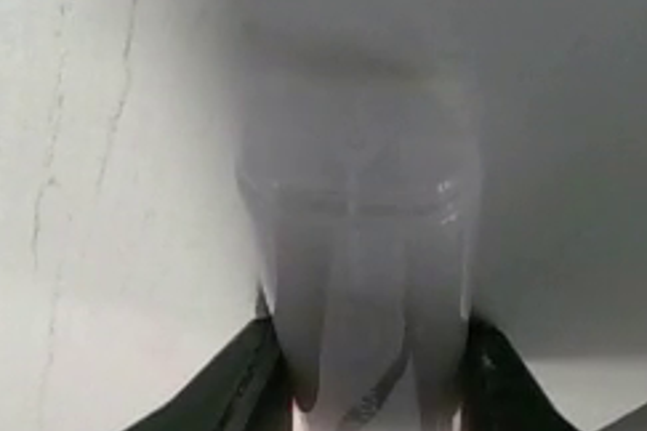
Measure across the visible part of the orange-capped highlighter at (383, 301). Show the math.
Real span ≈ 2.4 cm
Edges: (267, 301), (469, 301)
Span in the image = 469 − 267 = 202 px
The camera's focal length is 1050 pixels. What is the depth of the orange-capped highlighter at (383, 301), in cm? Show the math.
Distance = focal length × real span / span in the image = 1050 × 2.4 / 202 = 12.5 cm
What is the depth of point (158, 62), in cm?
9.8
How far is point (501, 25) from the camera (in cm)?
8.9
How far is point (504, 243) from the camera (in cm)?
12.2
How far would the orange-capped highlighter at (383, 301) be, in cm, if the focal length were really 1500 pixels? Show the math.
Distance = focal length × real span / span in the image = 1500 × 2.4 / 202 = 17.8 cm
